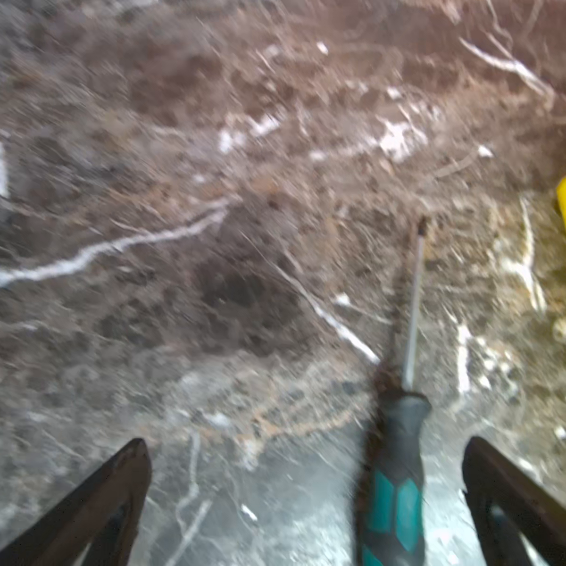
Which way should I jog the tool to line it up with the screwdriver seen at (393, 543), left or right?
The screwdriver seen at (393, 543)? right.

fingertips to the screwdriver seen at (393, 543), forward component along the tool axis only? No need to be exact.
The screwdriver seen at (393, 543) is 2 cm ahead.

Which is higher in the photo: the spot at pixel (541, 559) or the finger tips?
In the photo, the finger tips appear higher than the spot at pixel (541, 559).

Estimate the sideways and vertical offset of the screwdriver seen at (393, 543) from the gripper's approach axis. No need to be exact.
Go 4 cm right and 9 cm down.

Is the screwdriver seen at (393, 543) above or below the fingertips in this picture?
In the picture, the screwdriver seen at (393, 543) is below the fingertips.

